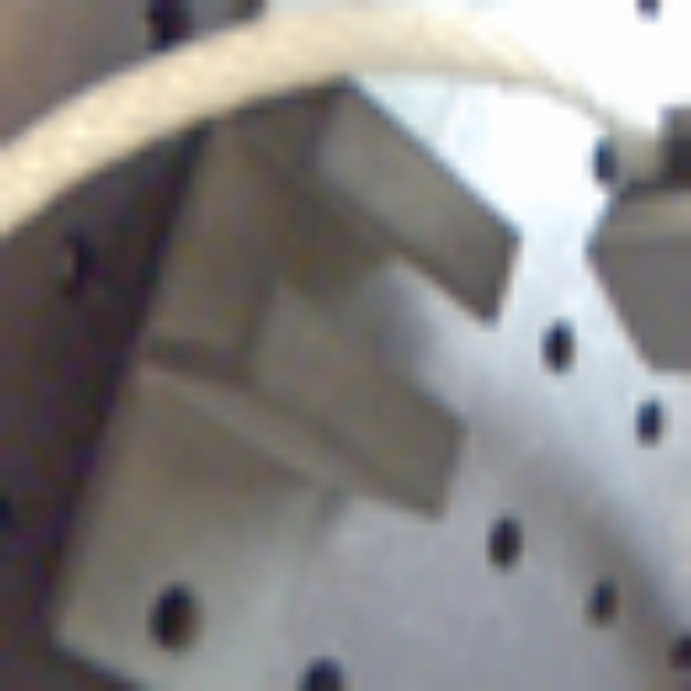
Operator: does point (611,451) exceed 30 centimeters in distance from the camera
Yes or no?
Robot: no
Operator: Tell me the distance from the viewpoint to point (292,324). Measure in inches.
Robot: 4.3 inches
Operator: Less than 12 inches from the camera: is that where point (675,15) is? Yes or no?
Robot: yes
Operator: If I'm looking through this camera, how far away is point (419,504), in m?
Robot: 0.123 meters
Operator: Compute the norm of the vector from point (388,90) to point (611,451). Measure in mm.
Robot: 61 millimeters
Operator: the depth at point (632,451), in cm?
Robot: 17.8 centimeters
